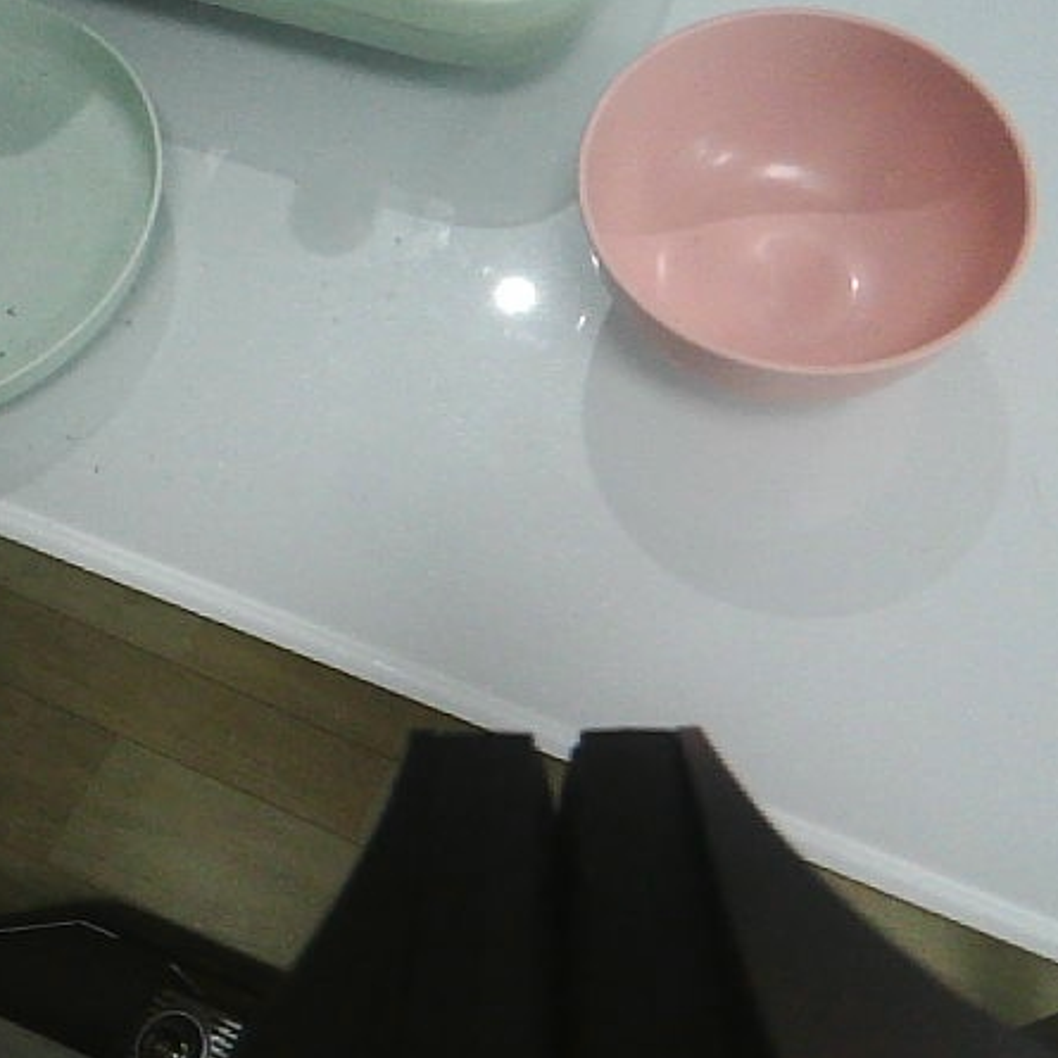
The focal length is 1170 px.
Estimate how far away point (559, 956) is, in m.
0.08
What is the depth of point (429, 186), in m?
0.42
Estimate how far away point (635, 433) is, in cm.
38.0
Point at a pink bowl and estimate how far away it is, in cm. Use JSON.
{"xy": [809, 191], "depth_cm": 39.6}
